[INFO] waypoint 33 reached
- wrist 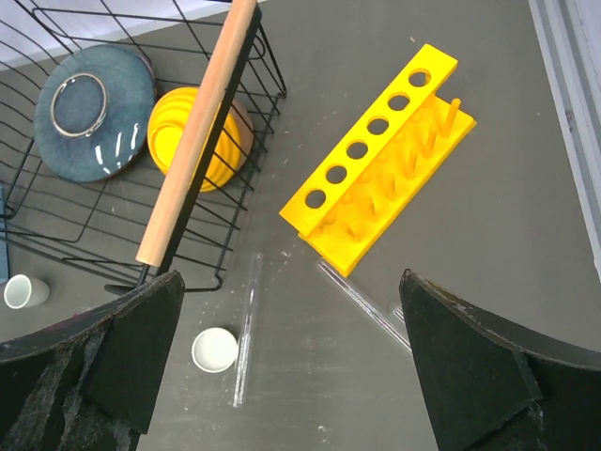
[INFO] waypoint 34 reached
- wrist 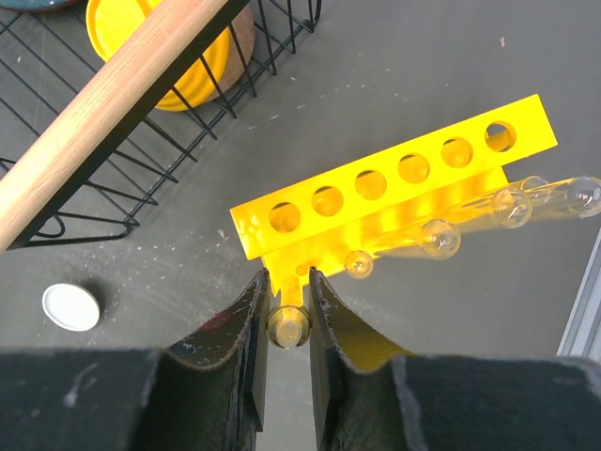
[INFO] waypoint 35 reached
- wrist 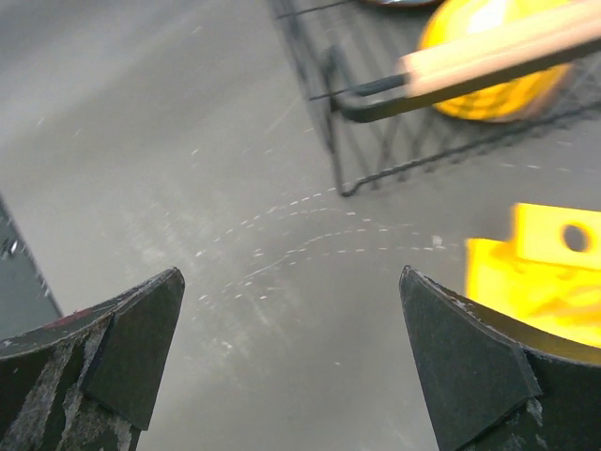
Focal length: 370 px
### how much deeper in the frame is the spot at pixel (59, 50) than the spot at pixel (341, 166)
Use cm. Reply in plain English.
Roughly 8.3 centimetres farther from the camera.

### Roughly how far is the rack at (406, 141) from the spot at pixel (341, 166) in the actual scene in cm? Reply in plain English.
Roughly 6.9 centimetres.

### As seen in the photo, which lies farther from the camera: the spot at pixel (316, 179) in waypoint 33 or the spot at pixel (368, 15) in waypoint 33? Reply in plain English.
My answer is the spot at pixel (368, 15) in waypoint 33.

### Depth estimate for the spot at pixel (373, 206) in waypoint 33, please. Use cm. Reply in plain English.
Close to 42.6 centimetres.

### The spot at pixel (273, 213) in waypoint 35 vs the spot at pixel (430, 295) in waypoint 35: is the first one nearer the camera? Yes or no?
no

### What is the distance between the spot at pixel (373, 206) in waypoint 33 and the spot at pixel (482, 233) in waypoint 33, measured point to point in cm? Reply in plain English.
Roughly 12.3 centimetres in a straight line.

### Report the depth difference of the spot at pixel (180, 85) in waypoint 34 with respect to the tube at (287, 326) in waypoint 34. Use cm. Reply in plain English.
By about 17.1 centimetres.

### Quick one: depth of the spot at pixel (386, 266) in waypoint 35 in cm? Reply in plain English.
Roughly 33.0 centimetres.

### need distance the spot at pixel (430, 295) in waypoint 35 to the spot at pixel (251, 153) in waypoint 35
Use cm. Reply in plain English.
It's about 29.4 centimetres.

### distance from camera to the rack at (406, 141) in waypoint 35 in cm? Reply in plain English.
Around 36.5 centimetres.

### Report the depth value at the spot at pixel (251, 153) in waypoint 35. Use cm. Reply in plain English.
That's 37.9 centimetres.

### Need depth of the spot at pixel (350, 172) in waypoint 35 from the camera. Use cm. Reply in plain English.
That's 36.3 centimetres.

